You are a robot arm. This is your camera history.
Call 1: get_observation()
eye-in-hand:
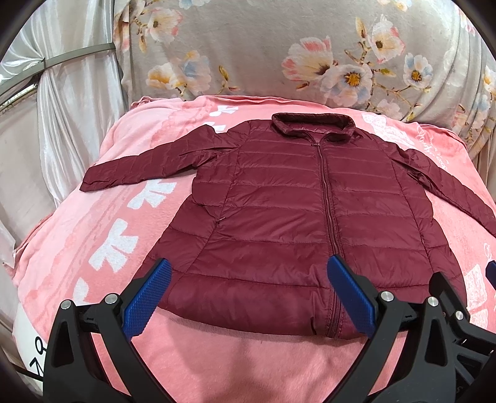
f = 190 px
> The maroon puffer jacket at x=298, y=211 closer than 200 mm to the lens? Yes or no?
No
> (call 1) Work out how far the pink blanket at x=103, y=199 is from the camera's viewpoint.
385 mm
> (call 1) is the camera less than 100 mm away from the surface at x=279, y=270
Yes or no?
No
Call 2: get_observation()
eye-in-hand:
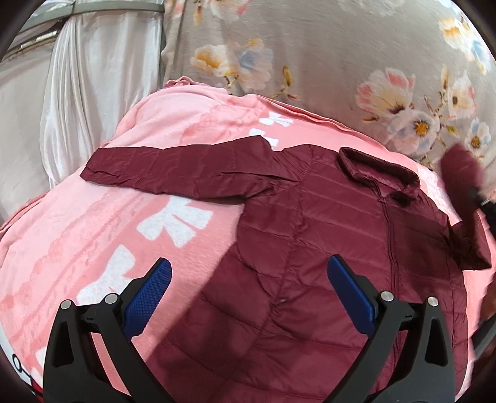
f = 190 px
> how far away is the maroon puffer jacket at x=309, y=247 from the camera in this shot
248 mm
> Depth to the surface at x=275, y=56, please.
458 mm
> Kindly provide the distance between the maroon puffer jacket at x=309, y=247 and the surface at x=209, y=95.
550 mm
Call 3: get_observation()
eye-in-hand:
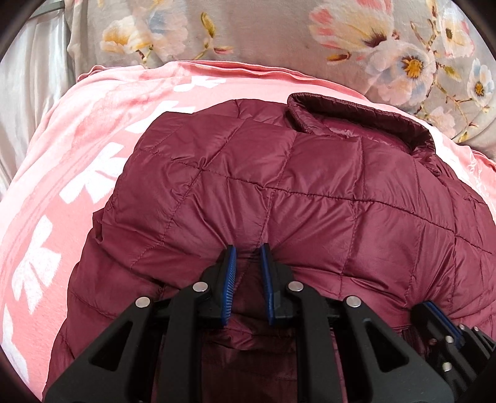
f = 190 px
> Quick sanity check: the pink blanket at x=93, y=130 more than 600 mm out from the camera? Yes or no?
No
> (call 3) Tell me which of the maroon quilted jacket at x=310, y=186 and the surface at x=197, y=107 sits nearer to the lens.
The maroon quilted jacket at x=310, y=186
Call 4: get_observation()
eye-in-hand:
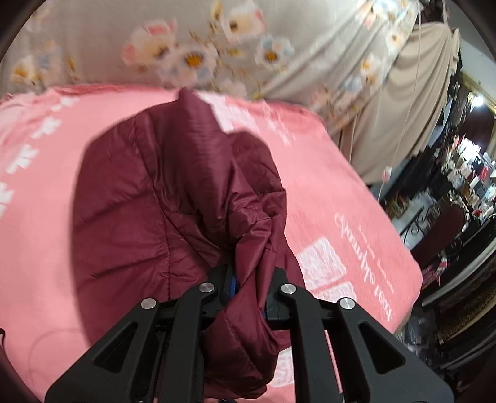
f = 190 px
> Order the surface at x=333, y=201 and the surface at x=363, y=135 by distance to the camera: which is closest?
The surface at x=333, y=201
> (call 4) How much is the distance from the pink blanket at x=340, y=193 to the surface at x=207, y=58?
670 mm
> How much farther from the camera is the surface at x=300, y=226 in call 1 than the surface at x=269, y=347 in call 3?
188 mm
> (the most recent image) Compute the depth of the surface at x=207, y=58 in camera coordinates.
543 mm
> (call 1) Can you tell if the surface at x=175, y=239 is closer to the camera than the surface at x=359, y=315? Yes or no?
No
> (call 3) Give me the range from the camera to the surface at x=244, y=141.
161 mm
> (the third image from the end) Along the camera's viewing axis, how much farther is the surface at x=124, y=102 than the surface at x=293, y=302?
258 mm
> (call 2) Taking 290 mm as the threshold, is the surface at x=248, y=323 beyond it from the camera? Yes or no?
No
